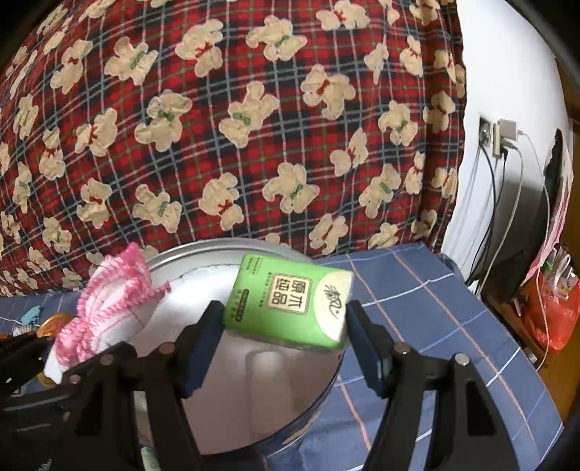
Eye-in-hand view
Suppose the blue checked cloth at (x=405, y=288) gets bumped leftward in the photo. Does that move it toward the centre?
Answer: yes
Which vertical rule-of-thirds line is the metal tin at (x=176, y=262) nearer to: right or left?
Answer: left
